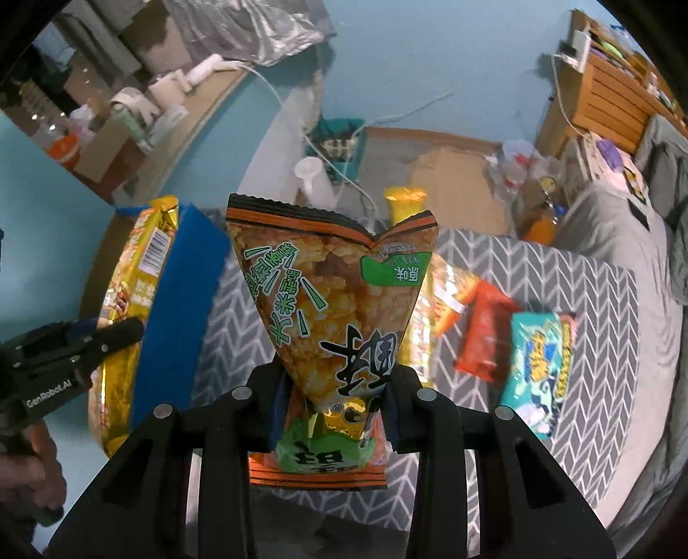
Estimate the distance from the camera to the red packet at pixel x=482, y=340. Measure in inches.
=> 9.7 in
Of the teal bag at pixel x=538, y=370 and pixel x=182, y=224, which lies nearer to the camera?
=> the teal bag at pixel x=538, y=370
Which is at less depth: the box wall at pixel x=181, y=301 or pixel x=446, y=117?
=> the box wall at pixel x=181, y=301
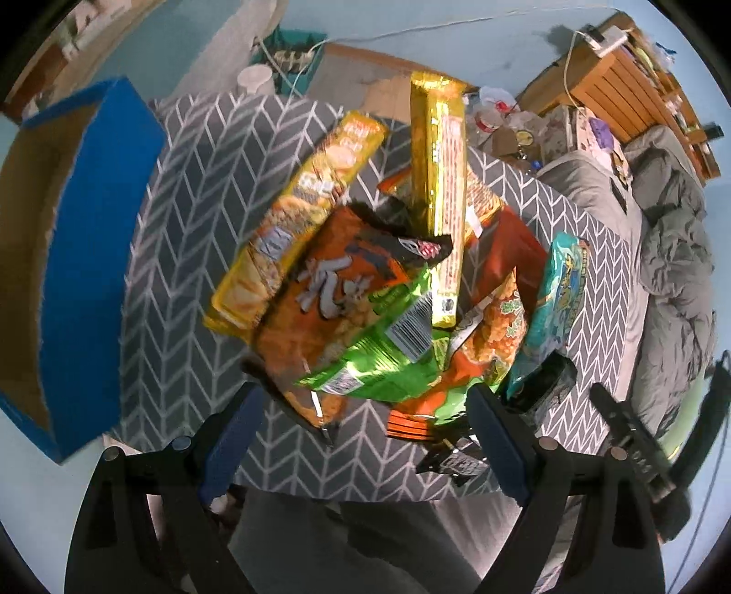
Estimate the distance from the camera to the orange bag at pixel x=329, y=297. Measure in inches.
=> 6.2 in
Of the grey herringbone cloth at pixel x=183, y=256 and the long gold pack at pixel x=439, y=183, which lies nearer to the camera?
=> the long gold pack
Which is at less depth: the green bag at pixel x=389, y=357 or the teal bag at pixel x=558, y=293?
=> the green bag
